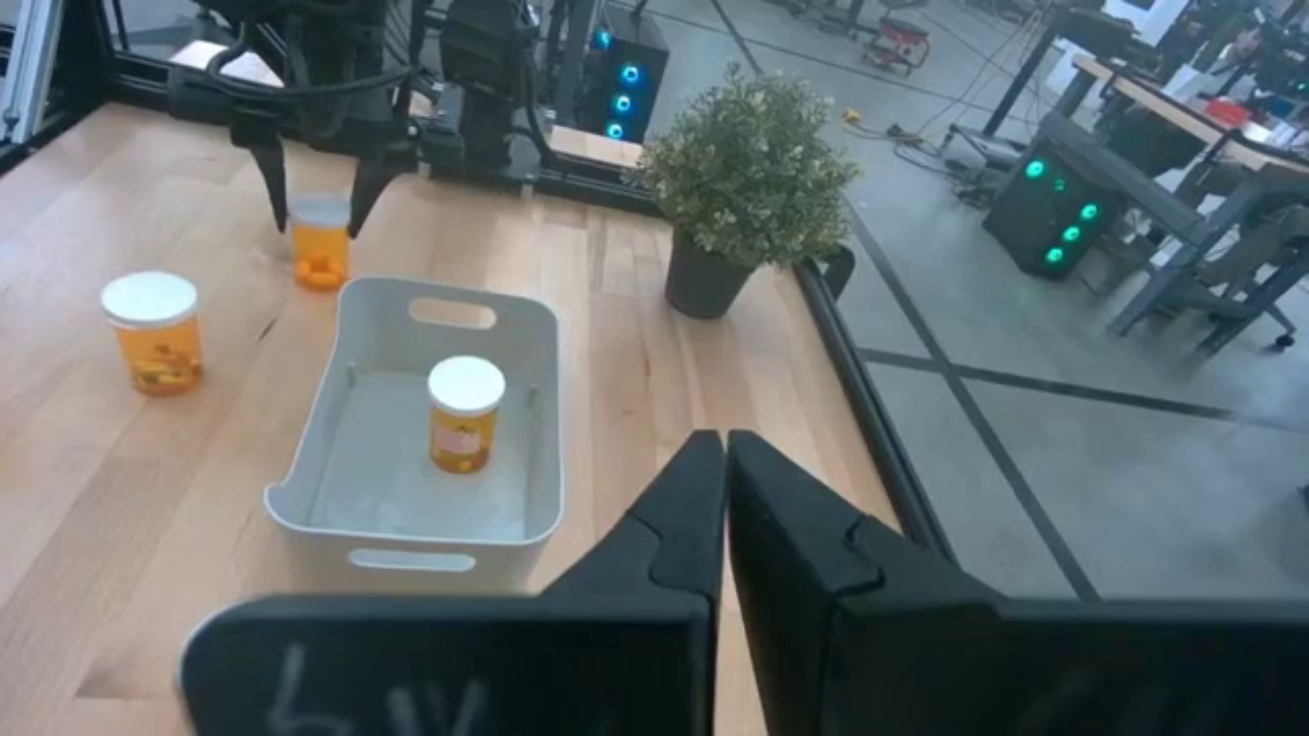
how long the pill bottle at (148, 299) is?
=> 7.4 cm
the depth at the pill bottle at (148, 299)?
=> 37.7 cm
If I drew a straight line from the basket at (434, 553) to the pill bottle at (148, 299), how long would it be?
=> 23.8 cm
